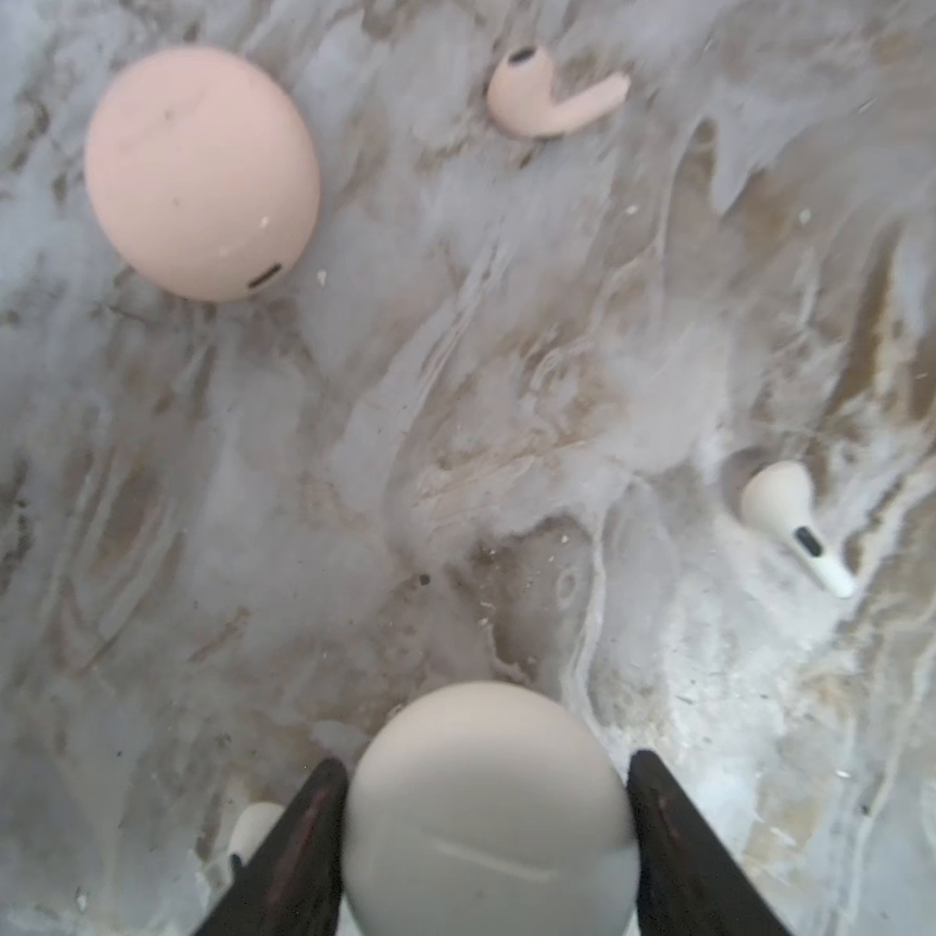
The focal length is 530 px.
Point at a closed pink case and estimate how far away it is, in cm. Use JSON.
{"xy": [202, 170], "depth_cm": 11.1}
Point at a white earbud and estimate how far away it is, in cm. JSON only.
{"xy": [794, 521], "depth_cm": 11.1}
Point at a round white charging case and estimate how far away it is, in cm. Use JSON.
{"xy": [488, 809], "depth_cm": 7.9}
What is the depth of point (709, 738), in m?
0.12
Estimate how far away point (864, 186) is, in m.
0.12
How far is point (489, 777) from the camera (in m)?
0.08
